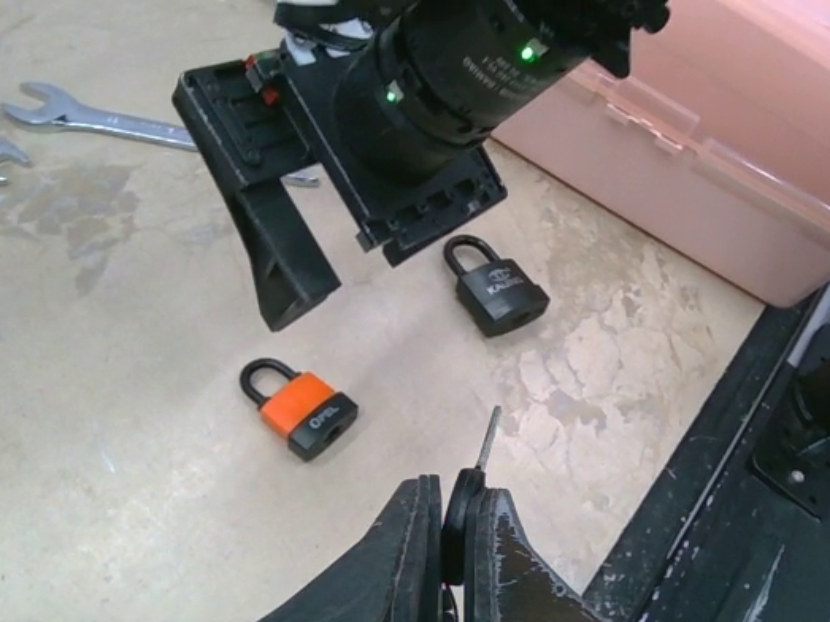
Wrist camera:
i wonder if the orange padlock at x=307, y=411 is wider than 9.7 centimeters
(yes/no)

No.

Which is farther out, the black padlock at x=503, y=300 or the orange padlock at x=307, y=411? Reply in plain English.

The black padlock, by depth.

Any idea how far the black padlock at x=503, y=300 is from the orange padlock at x=307, y=411? Reply in plain English.

Somewhere around 16.7 centimeters.

